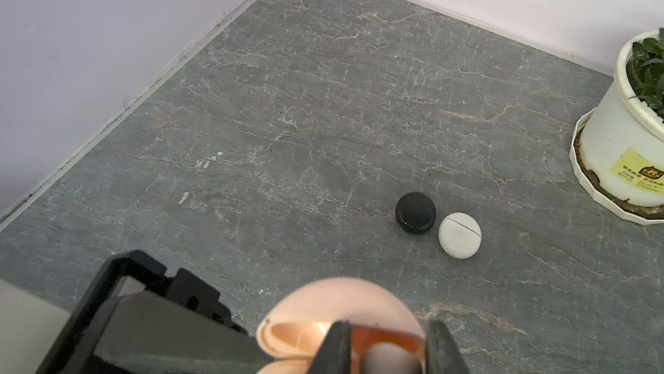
Q: Not the length, the width: how wide is the black round case seen at column 416, row 213 in centimeters?
A: 5.0 cm.
Q: What depth does the camera see the black round case seen at column 416, row 213 at in centimeters?
A: 44.0 cm.
